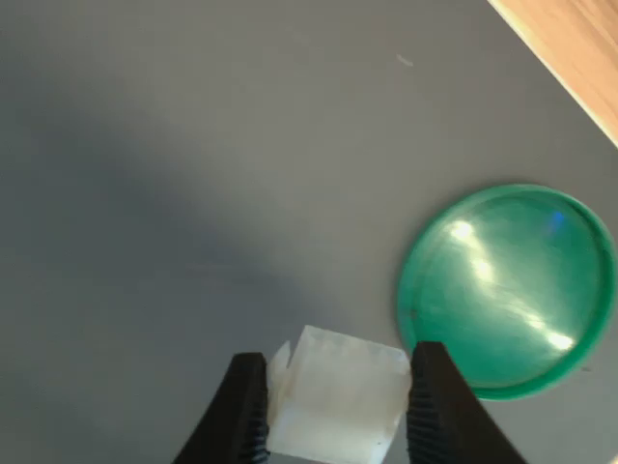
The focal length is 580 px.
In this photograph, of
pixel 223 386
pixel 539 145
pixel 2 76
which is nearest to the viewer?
pixel 223 386

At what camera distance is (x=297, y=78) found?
0.207 metres

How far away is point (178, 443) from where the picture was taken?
0.087 m

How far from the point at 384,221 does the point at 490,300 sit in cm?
5.5

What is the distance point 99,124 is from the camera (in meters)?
0.198

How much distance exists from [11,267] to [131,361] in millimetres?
53

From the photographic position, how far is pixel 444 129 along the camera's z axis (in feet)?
0.722

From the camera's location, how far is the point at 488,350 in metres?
0.240

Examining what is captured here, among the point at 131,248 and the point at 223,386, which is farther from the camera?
the point at 131,248

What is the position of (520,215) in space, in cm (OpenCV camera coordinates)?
(8.3, -0.7, 23.1)

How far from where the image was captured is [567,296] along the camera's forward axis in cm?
24.2

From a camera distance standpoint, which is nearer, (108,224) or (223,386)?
(223,386)

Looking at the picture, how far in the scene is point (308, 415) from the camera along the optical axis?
0.371 ft

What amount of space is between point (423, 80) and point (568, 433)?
16.3cm

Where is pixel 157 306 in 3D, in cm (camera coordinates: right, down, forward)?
(-5.5, 2.7, 21.3)

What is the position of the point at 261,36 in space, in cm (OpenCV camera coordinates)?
(-1.7, -6.8, 20.2)

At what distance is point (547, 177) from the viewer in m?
0.231

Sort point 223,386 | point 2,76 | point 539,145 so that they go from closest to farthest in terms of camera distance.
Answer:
point 223,386 < point 2,76 < point 539,145

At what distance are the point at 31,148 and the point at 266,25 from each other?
0.089 m

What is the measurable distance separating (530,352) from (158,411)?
15.0 cm

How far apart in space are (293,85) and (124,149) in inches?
2.46

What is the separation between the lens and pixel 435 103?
0.218m
